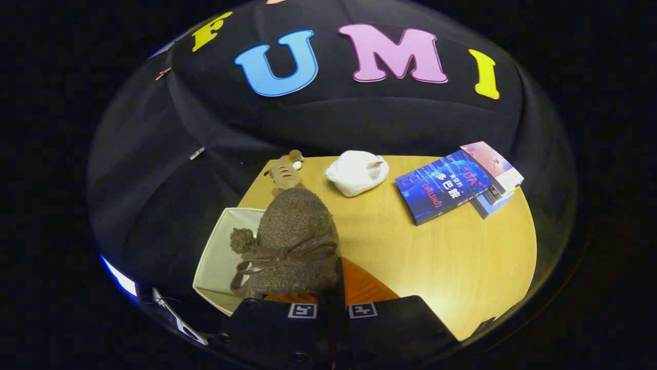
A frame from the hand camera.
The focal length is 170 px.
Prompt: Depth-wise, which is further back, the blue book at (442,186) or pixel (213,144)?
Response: Pixel (213,144).

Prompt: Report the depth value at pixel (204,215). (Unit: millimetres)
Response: About 762 millimetres.

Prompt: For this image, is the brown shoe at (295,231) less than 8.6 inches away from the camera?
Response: Yes.

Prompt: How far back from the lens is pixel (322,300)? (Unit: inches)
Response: About 3.1 inches.

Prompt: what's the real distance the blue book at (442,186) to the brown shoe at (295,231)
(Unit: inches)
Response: About 17.2 inches.

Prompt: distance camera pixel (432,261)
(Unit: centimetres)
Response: About 32.8 centimetres.

